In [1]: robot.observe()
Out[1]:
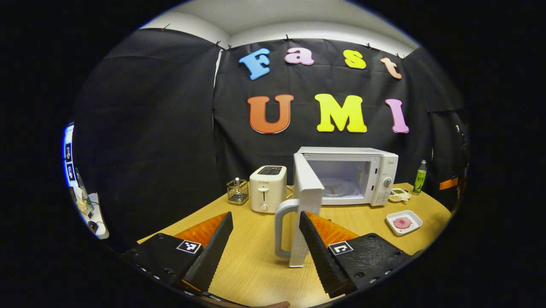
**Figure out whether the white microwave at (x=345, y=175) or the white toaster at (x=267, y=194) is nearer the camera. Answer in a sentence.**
The white toaster is nearer the lens.

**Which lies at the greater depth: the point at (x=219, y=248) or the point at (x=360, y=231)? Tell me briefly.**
The point at (x=360, y=231), by depth.

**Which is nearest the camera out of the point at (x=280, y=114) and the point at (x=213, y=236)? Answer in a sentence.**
The point at (x=213, y=236) is closer.

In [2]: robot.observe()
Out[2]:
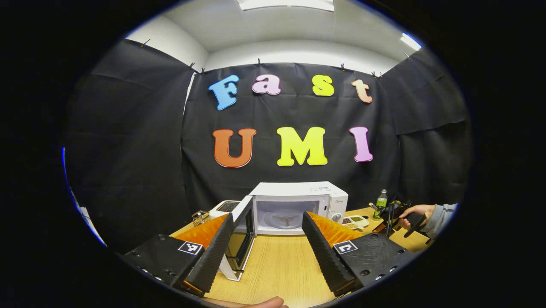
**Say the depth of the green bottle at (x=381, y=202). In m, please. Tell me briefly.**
0.494 meters or so.

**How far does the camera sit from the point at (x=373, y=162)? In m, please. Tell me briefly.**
0.814 meters or so.

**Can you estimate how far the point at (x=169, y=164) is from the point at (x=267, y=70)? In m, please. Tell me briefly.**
1.122 meters

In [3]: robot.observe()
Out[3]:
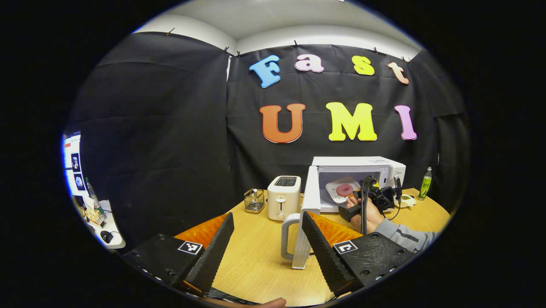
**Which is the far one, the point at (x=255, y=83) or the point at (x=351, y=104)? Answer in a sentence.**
The point at (x=255, y=83) is deeper.

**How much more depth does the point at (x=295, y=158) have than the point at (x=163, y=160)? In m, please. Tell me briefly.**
by 0.286 meters

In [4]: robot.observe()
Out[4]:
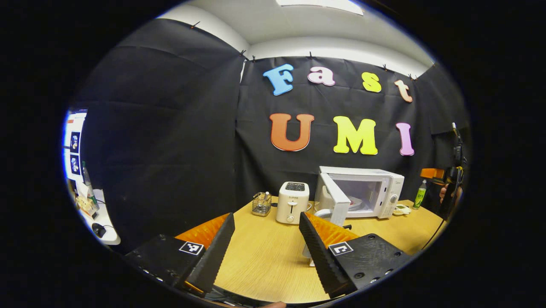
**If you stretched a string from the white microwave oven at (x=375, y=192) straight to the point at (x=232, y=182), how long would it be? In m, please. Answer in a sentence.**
I get 0.891 meters.

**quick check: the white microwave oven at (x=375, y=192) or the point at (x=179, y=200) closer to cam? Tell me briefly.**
Going with the white microwave oven at (x=375, y=192).

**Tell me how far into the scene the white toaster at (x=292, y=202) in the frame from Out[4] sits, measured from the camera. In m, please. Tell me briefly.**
0.470 meters from the camera.

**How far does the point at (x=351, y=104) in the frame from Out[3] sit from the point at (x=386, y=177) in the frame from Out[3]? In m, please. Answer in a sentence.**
It's about 0.609 meters.

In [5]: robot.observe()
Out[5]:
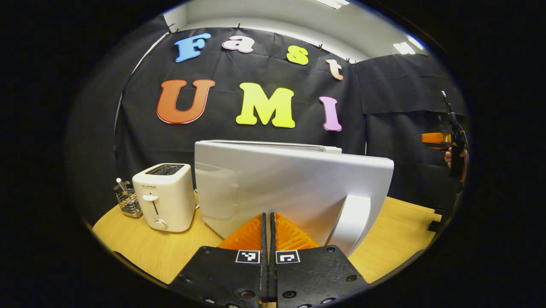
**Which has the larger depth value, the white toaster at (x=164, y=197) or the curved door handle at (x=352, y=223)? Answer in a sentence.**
I think the white toaster.

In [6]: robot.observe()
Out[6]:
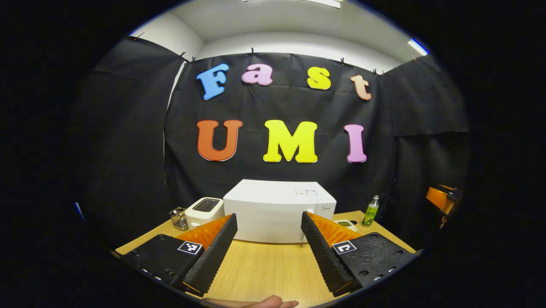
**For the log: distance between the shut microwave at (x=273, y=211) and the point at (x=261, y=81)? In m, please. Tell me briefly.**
~0.908 meters

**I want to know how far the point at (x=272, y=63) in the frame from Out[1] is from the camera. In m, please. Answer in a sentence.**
It's roughly 0.809 meters from the lens.

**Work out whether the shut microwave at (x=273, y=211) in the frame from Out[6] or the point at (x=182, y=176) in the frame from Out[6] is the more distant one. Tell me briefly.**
Farther: the point at (x=182, y=176) in the frame from Out[6]

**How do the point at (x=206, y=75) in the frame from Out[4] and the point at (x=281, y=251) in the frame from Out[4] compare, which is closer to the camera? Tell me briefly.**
the point at (x=281, y=251) in the frame from Out[4]

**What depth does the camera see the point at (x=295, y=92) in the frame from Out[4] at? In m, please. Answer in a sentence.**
Its depth is about 0.927 meters.

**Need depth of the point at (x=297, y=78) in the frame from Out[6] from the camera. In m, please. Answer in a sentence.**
The depth is 0.826 meters.

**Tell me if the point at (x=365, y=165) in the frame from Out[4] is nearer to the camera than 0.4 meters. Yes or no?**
No.

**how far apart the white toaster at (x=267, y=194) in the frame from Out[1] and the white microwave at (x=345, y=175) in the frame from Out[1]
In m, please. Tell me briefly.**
About 0.403 meters apart.

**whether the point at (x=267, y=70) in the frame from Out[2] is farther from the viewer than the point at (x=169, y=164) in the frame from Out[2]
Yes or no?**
Yes.

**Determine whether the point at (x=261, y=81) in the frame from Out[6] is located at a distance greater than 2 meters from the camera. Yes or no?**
No.

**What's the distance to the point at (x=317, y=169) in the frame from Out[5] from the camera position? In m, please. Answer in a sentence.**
Its depth is about 0.122 meters.

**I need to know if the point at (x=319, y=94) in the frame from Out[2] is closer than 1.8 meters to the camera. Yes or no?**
Yes.

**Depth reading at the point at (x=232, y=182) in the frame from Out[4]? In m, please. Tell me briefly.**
Close to 0.939 meters.

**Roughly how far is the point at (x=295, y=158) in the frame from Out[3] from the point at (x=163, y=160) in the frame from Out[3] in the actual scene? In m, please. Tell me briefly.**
~0.799 meters

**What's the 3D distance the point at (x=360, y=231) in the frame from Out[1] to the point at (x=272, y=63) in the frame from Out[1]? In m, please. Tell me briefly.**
About 1.203 meters, straight-line.

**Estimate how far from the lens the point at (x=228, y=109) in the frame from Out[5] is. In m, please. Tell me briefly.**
Approximately 0.645 meters.

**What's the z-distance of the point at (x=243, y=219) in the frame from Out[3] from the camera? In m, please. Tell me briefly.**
Roughly 0.487 meters from the viewpoint.

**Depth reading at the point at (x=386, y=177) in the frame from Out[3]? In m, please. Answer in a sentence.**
The camera is 0.388 meters from the point at (x=386, y=177) in the frame from Out[3].

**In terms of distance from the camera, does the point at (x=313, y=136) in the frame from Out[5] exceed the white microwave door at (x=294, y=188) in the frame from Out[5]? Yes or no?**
Yes.

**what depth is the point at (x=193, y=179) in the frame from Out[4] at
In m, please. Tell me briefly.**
Roughly 0.692 meters.

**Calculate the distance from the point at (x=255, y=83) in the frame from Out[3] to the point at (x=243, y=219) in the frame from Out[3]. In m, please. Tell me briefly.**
1.009 meters or so.

